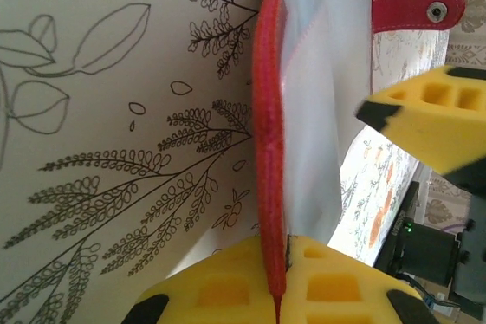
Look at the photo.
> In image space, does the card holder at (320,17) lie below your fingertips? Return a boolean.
False
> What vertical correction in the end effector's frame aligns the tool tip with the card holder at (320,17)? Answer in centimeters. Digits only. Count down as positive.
-5.5
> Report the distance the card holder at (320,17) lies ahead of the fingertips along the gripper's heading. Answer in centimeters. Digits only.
5.9
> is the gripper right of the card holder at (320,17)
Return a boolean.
False
